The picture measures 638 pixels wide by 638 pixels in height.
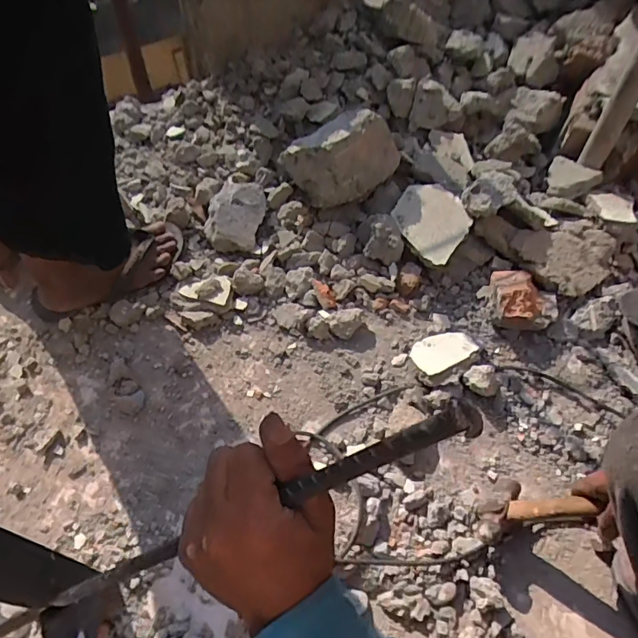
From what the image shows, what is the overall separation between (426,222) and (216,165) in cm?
43.1

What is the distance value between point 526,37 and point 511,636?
3.736 feet

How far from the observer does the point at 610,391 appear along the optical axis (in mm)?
763

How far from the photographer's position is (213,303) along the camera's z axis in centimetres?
83.4

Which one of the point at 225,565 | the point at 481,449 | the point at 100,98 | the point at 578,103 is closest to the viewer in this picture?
the point at 225,565

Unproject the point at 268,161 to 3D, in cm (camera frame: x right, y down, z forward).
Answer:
(-9.9, -30.8, 99.3)

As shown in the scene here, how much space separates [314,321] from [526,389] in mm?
340

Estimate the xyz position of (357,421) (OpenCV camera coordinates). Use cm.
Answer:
(5.6, 14.9, 73.9)

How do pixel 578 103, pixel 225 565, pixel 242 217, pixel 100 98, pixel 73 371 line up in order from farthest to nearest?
pixel 578 103 → pixel 242 217 → pixel 73 371 → pixel 100 98 → pixel 225 565

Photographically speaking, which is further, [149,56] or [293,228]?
[149,56]

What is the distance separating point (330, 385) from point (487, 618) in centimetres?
35.5

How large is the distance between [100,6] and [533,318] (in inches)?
67.50

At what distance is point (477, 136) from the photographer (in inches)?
40.87

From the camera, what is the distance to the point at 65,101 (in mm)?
558

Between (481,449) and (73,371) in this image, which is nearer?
(481,449)

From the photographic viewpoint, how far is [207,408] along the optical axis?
2.488 feet

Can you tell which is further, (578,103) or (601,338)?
(578,103)

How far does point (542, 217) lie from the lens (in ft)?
2.93

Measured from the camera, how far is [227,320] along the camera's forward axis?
84.0 cm

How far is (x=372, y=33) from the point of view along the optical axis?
106.8cm

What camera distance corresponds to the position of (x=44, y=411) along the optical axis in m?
0.75

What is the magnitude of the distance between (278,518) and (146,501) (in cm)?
48.5

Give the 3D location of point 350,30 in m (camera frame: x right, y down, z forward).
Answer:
(0.068, -0.620, 1.094)
